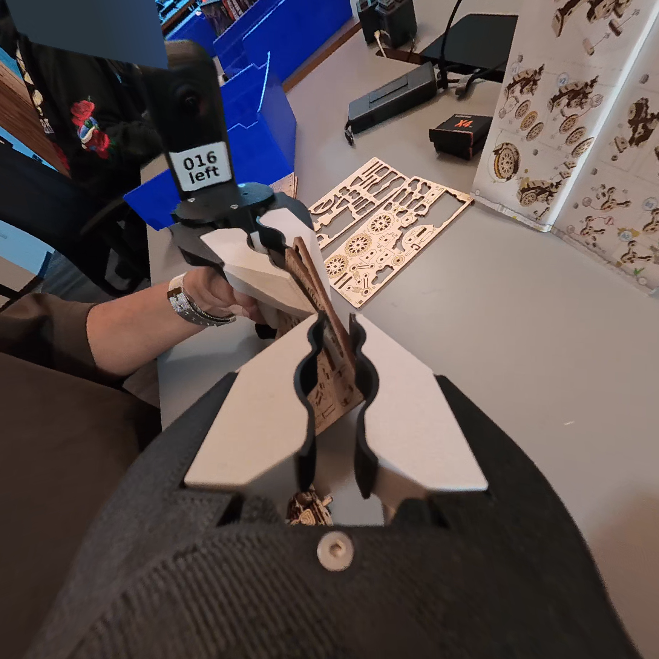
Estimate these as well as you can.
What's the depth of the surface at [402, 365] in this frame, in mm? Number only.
97

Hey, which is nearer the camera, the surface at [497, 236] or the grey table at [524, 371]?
grey table at [524, 371]

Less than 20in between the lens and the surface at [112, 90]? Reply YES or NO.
NO

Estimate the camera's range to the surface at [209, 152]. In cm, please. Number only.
22

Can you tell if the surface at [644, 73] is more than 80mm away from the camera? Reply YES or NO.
YES

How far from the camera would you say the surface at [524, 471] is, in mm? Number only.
64

